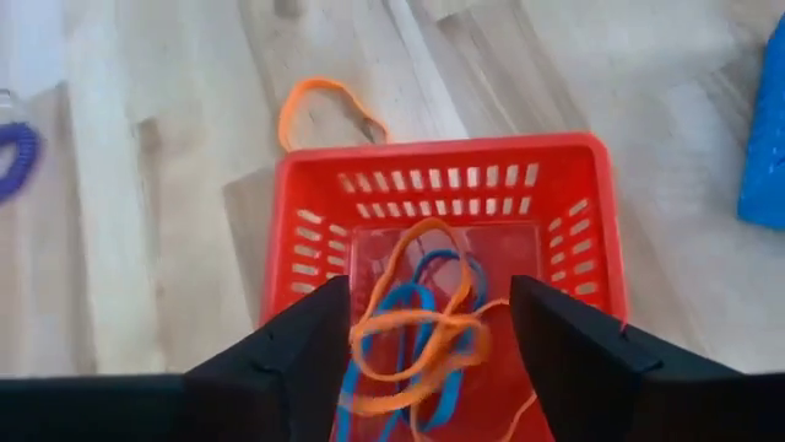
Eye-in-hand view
how should the end effector move to reach the red basket at (x=443, y=155), relative to itself
In inches, please.
=> 0.1 in right, 1.1 in up and 1.5 in forward in the gripper frame.
